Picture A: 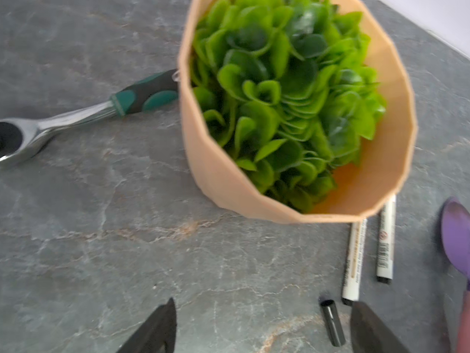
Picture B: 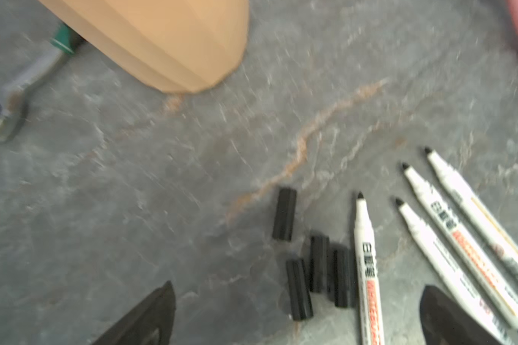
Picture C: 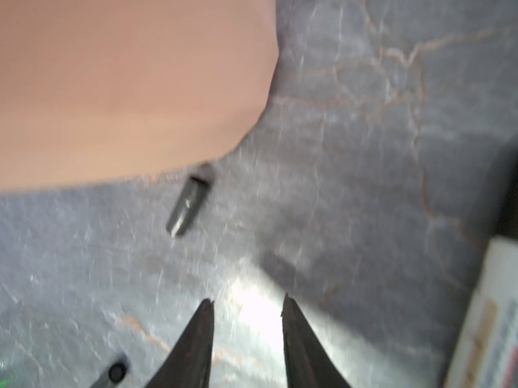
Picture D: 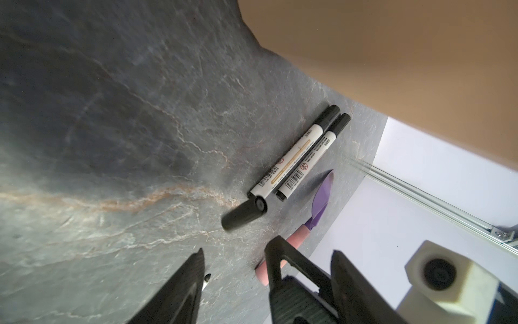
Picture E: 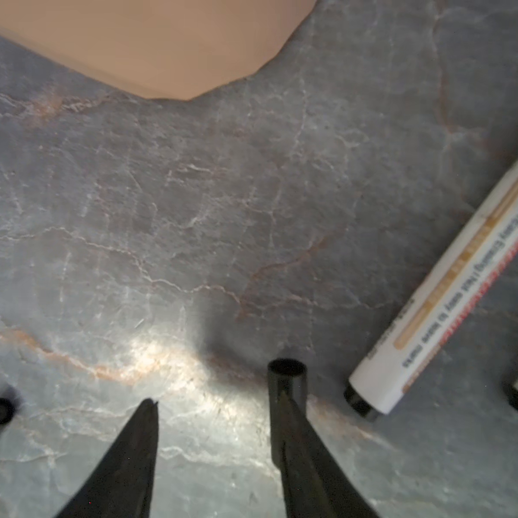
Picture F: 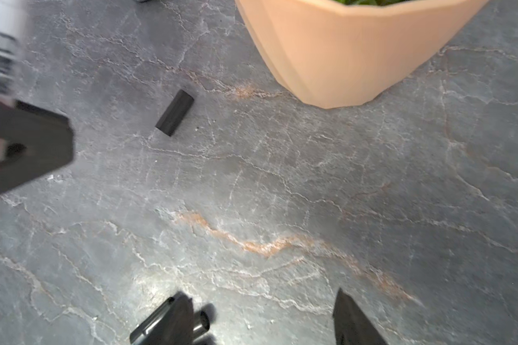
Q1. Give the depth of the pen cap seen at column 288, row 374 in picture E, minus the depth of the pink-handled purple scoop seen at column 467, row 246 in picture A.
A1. -7.6 inches

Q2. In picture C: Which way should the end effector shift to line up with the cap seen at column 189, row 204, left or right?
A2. left

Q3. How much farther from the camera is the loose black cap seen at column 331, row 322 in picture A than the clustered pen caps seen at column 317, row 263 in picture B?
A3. 2.4 inches

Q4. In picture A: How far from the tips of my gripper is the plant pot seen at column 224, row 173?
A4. roughly 2.2 inches

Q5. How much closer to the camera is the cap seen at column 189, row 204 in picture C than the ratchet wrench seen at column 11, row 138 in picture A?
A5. 1.3 inches

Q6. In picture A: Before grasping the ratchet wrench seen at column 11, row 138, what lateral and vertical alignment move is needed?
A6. left 6.3 inches and up 1.4 inches

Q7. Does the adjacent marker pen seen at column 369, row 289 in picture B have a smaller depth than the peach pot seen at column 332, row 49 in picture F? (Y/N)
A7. N

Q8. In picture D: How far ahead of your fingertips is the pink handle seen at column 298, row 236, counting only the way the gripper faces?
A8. roughly 5.5 inches

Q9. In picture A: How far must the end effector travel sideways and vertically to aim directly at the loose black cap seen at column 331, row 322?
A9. right 2.8 inches and down 5.1 inches

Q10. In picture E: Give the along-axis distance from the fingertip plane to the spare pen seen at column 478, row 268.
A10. roughly 0.4 inches

